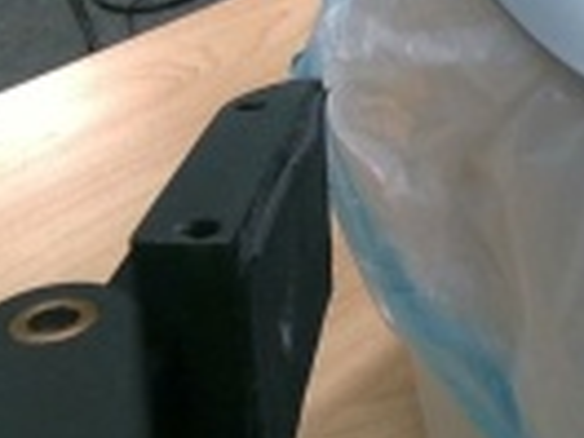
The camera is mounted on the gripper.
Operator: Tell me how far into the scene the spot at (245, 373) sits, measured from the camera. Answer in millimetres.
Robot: 82 millimetres.
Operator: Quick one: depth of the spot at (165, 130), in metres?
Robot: It's about 0.518 metres away.
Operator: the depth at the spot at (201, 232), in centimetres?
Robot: Its depth is about 8.3 centimetres.
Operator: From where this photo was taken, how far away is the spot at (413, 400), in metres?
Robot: Its depth is about 0.401 metres.
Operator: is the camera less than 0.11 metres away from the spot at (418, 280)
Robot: no
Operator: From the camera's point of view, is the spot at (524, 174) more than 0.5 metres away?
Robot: no
